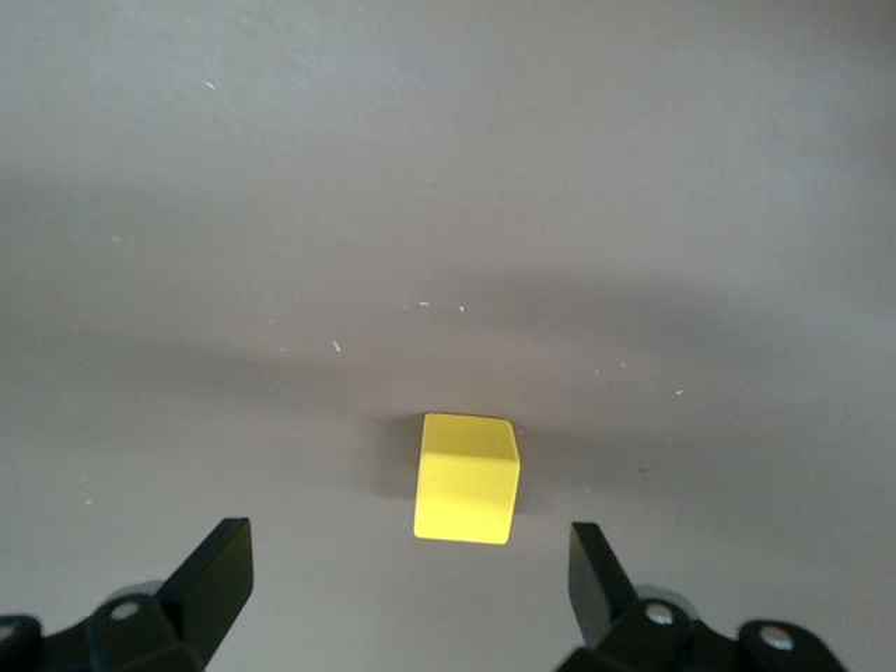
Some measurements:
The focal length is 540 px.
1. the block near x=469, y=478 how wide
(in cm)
5 centimeters
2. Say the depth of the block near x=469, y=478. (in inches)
11 inches
